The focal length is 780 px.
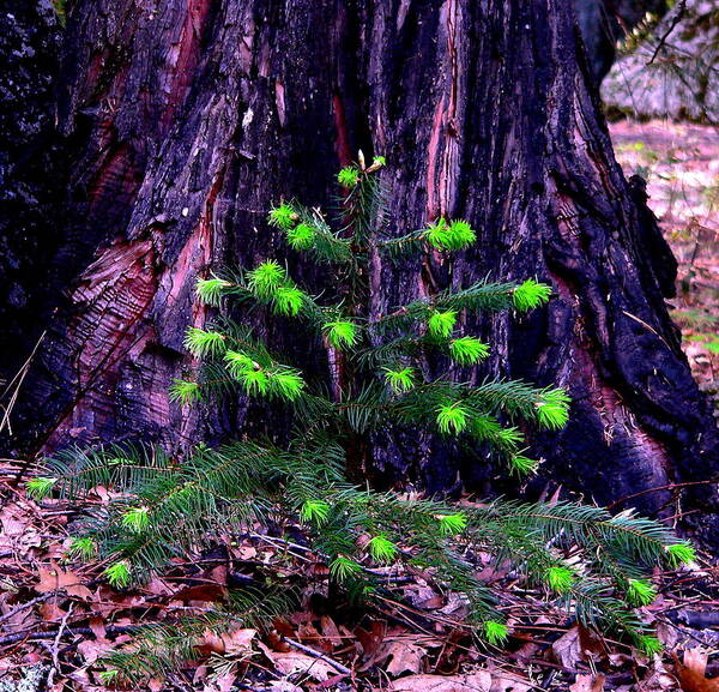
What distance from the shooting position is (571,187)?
3201 mm

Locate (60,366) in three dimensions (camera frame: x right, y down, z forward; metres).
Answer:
(-1.19, 0.08, 3.12)

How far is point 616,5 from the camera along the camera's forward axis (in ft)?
23.8

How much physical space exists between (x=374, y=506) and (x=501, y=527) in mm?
362

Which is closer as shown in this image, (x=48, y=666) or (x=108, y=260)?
(x=48, y=666)

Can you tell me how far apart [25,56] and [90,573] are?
2588 mm

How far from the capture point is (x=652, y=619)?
8.63 feet

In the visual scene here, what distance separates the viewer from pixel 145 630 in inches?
84.9

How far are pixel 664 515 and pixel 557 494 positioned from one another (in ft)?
1.43

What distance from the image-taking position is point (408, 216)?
306 cm

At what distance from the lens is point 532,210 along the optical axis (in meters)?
3.16

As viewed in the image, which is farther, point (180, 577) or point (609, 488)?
point (609, 488)

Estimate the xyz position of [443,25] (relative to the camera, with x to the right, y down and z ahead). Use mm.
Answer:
(330, -1248, 3049)

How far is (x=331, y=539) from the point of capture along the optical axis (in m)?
2.08

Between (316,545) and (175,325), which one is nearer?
(316,545)

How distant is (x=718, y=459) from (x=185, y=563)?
221 centimetres

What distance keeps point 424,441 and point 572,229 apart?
1054 millimetres

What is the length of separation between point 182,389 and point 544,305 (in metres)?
1.56

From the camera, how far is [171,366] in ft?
10.0

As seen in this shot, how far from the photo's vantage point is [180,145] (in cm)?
297

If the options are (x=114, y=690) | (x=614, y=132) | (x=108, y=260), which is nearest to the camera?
(x=114, y=690)

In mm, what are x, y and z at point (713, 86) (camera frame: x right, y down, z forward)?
(3445, -2518, 7605)

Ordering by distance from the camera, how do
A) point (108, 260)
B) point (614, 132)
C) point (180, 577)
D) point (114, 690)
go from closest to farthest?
1. point (114, 690)
2. point (180, 577)
3. point (108, 260)
4. point (614, 132)
